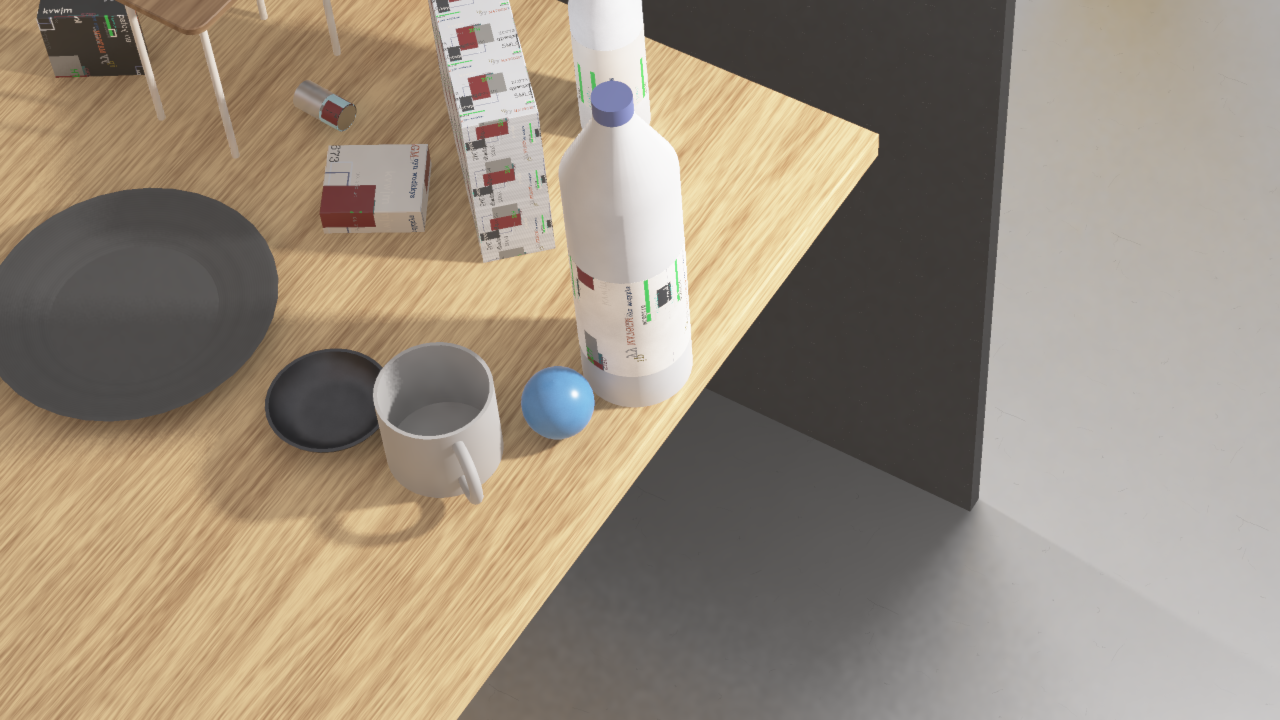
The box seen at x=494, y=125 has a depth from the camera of 6.9 ft.
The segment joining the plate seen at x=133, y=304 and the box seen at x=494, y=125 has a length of 1.1 ft.
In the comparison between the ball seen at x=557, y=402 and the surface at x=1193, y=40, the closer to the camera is the ball seen at x=557, y=402.
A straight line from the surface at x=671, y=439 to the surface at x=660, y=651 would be 0.9 ft long.
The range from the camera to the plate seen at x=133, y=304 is 7.3 ft.
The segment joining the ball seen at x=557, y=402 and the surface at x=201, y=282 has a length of 1.1 ft.
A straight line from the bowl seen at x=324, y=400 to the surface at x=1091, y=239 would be 4.6 ft long.
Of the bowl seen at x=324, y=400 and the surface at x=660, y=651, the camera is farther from the surface at x=660, y=651.
